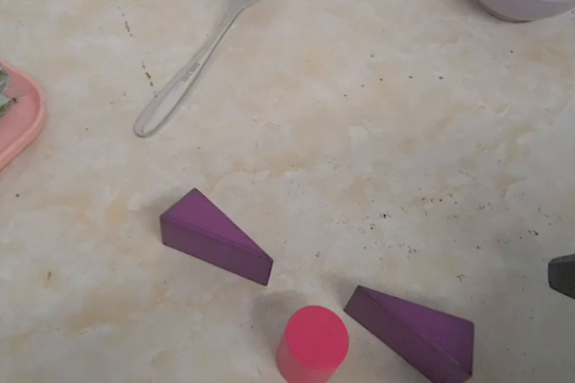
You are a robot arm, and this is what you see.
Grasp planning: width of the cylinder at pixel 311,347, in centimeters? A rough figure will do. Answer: 3 centimeters.
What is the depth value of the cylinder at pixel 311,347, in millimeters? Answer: 233 millimeters.
